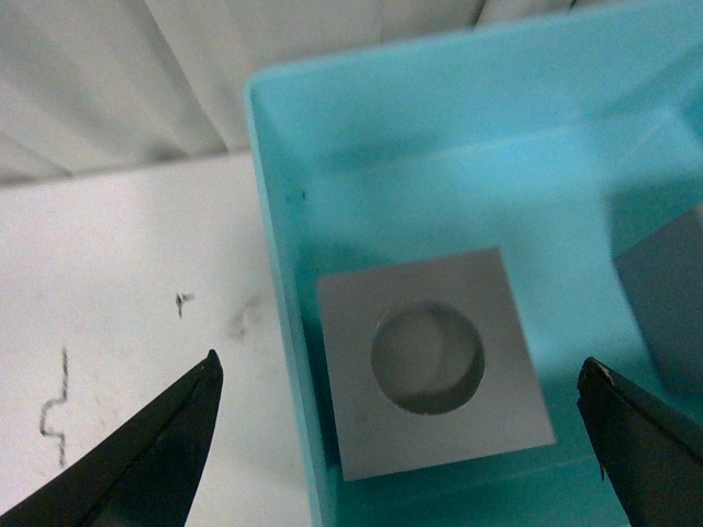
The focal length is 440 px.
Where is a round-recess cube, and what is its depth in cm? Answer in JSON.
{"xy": [434, 363], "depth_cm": 20.3}
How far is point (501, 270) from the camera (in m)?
0.21
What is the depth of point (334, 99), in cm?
24.7
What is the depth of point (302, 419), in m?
0.17
